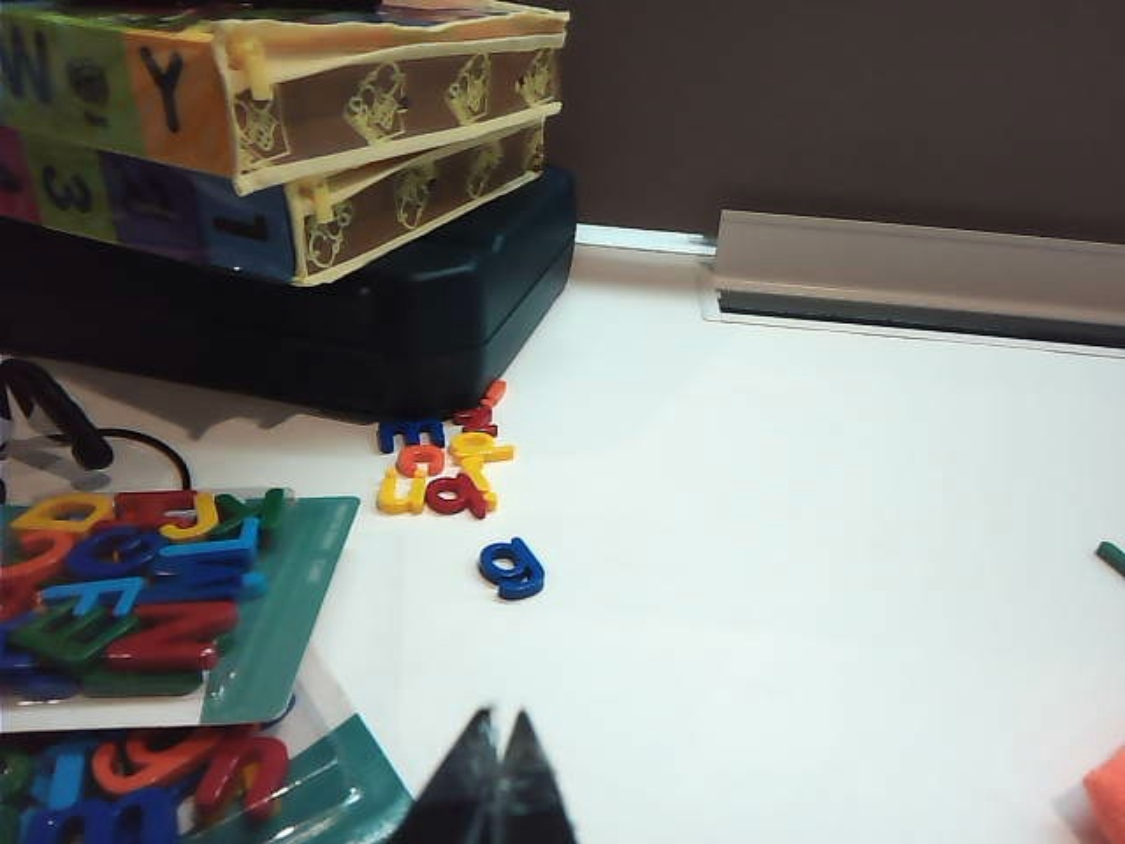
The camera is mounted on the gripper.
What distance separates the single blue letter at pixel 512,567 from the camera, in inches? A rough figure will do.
14 in

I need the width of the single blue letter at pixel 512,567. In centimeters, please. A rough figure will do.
2 cm

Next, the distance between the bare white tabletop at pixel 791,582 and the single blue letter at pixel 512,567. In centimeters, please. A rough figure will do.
12 cm

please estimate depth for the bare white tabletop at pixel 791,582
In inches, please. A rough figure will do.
14 in

